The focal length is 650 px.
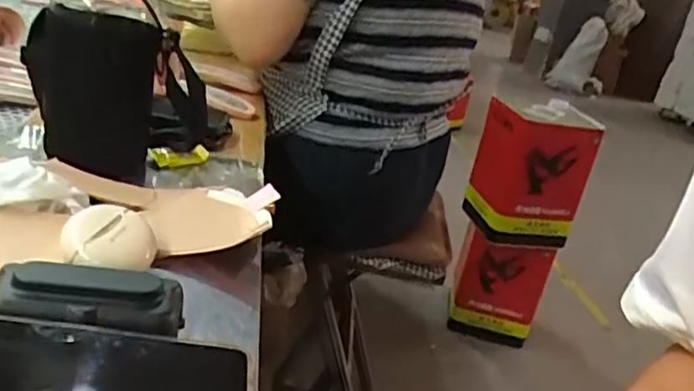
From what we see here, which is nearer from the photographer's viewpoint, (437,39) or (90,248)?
(90,248)

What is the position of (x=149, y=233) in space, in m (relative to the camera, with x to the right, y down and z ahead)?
(-0.136, 0.026, 0.445)

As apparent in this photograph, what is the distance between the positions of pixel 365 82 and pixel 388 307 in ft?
3.740

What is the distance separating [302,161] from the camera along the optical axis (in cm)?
93.2

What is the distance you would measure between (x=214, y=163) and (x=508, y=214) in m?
1.230

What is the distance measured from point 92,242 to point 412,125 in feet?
2.002

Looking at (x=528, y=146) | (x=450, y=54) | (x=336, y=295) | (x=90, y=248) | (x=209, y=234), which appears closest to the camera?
(x=90, y=248)

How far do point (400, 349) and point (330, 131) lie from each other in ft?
3.906

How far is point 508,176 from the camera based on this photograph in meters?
1.760

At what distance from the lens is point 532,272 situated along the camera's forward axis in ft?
6.395

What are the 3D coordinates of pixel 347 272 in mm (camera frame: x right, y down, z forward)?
(1, 126, 1062)

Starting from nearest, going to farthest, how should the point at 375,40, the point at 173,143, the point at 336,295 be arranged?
the point at 173,143, the point at 375,40, the point at 336,295

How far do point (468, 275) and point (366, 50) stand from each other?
122.9 centimetres

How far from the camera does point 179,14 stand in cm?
110.7

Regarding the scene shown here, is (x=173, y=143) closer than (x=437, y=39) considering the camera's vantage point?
Yes

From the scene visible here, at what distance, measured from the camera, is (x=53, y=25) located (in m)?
0.525

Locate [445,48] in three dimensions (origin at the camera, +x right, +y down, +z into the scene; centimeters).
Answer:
(13.9, -20.8, 91.3)

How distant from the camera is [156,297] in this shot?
38.5 centimetres

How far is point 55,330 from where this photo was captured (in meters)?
0.354

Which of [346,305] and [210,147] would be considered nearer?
[210,147]

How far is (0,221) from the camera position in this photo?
453 mm

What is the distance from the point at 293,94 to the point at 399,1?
0.209m

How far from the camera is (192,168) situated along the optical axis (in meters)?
0.644
